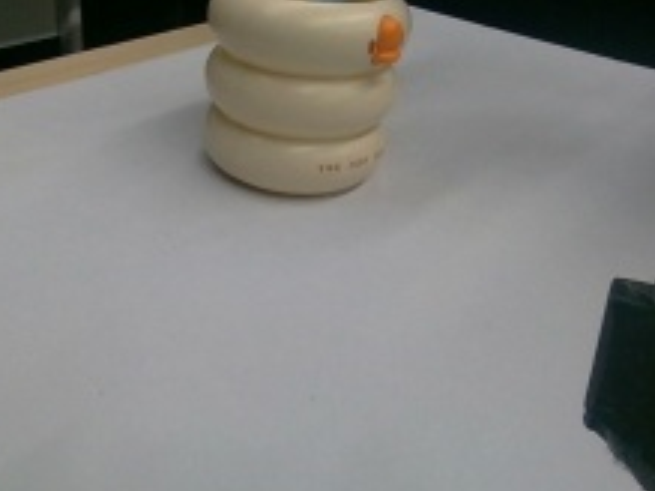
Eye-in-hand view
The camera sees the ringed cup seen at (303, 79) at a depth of 31.4 centimeters.
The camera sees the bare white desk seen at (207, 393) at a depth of 22.8 centimeters.
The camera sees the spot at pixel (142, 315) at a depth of 25.6 centimeters.
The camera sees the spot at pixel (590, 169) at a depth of 44.5 centimeters.
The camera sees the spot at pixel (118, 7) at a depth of 202.1 centimeters.
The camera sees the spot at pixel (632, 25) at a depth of 79.7 centimeters.
